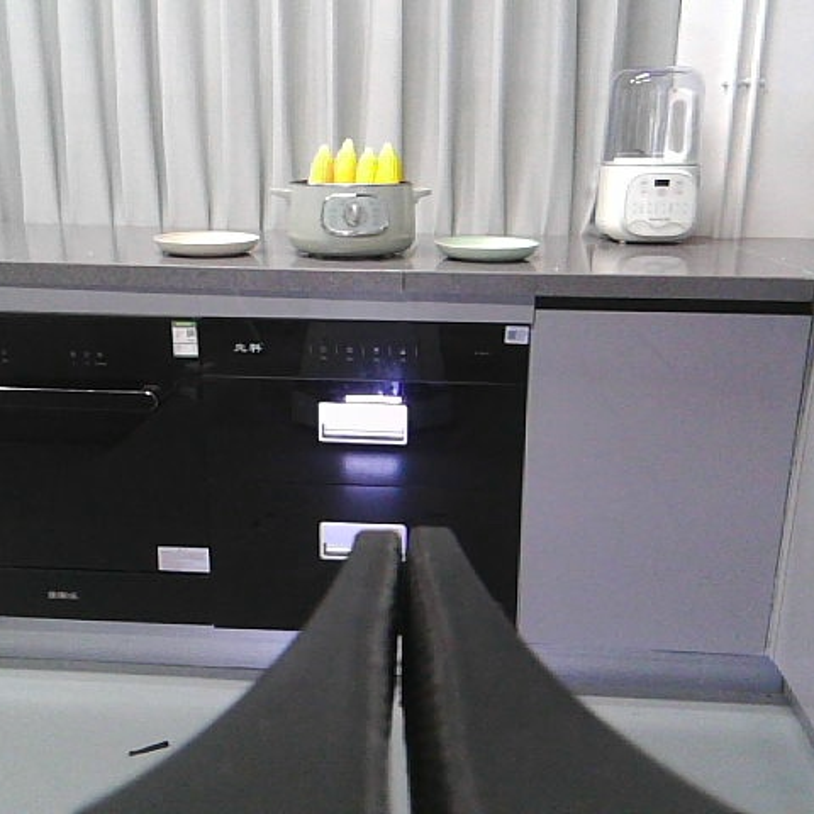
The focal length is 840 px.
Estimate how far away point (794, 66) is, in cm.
186.9
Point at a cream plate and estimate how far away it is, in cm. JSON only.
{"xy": [187, 245], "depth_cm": 153.0}
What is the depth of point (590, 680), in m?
1.648
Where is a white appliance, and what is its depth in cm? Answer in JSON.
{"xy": [650, 173], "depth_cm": 176.4}
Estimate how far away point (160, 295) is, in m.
1.480
